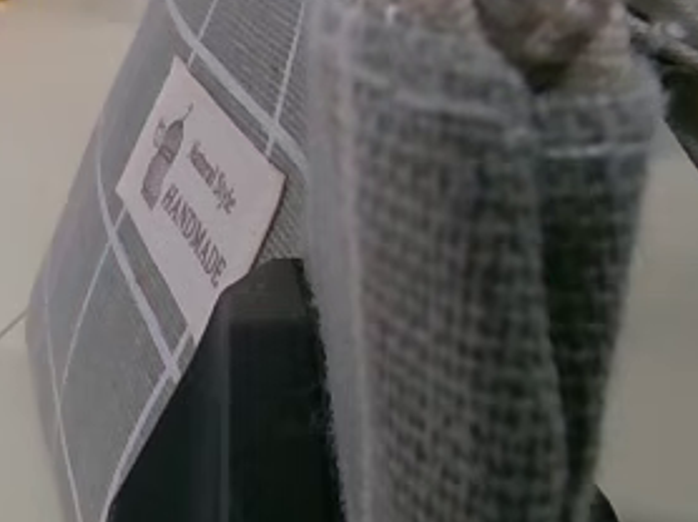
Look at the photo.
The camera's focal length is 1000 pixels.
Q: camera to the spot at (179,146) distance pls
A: 14.1 cm.
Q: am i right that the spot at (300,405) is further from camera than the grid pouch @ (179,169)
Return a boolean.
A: False
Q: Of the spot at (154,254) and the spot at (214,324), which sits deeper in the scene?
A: The spot at (154,254).
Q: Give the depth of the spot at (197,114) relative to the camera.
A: 13.8 cm.
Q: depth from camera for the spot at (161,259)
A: 14.0 cm.
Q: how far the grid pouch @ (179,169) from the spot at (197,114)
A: 0.8 cm.
